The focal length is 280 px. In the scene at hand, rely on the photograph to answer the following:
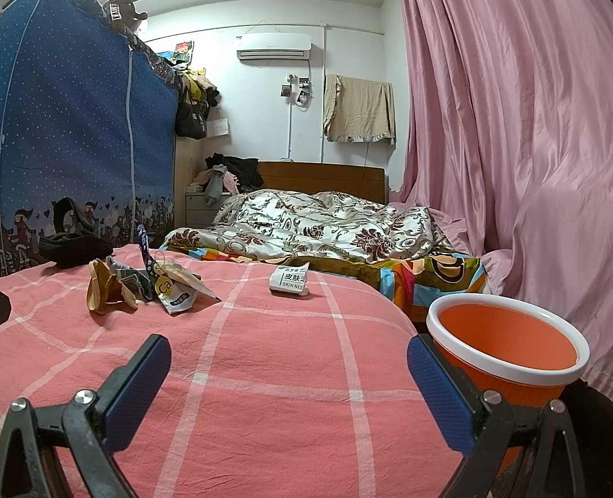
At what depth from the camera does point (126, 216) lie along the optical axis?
1.19 meters

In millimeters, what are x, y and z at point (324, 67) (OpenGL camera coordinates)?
(242, 2011, -2568)

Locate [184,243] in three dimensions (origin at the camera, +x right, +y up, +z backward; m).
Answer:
(-0.438, 0.024, -0.920)

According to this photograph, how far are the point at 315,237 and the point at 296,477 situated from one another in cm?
104.3

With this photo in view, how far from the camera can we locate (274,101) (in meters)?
2.61

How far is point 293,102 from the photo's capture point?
8.623 ft

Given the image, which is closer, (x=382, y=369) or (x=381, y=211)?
(x=382, y=369)

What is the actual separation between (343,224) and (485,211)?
2.305 ft

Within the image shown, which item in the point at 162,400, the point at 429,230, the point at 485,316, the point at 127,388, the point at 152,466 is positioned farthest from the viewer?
the point at 429,230

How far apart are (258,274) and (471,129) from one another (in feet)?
4.50

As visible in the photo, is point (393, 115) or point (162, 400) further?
point (393, 115)

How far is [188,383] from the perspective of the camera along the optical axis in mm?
157

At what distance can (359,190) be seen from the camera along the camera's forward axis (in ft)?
9.02

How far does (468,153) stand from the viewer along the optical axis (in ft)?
3.79

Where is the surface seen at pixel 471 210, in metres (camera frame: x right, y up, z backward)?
(0.795, 0.188, -1.147)

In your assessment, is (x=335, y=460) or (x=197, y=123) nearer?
(x=335, y=460)

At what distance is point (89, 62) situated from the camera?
71.7cm

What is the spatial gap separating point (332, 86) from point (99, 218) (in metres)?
2.50

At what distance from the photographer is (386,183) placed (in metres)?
2.78

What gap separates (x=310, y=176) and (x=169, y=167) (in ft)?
4.61

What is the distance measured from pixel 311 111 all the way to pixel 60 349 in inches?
116.41

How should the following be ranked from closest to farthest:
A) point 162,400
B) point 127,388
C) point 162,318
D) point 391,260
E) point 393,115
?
point 127,388, point 162,400, point 162,318, point 391,260, point 393,115

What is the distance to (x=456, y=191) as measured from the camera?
1.45 m
